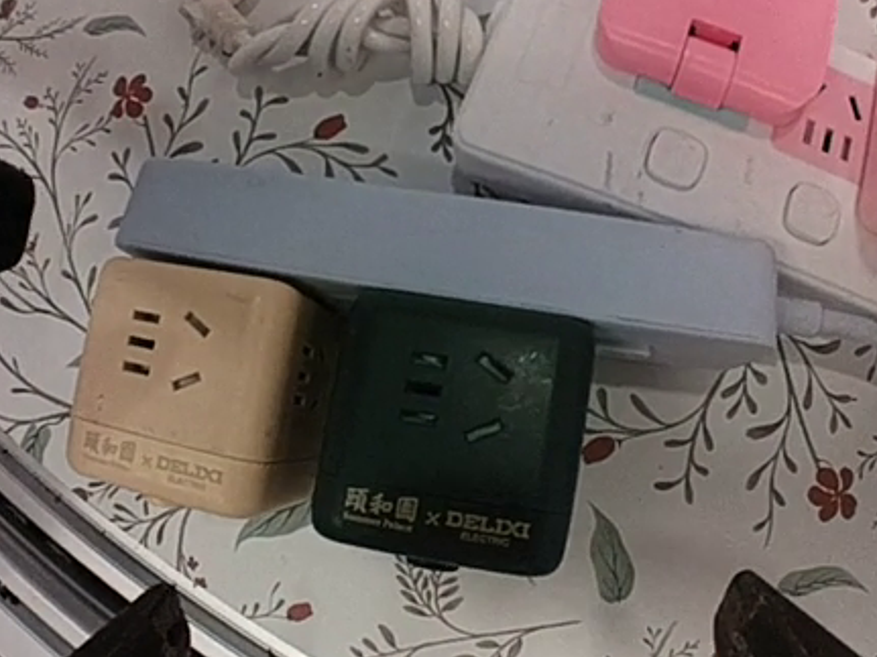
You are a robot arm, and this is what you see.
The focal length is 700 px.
- Want the pale blue power strip at [672, 291] closer to the image centre? Push it from which side, left or right?
- Right
- The pale blue power strip at [672, 291] sits toward which compass direction, west or east, if this photo was taken with the camera level and looking south?
- West
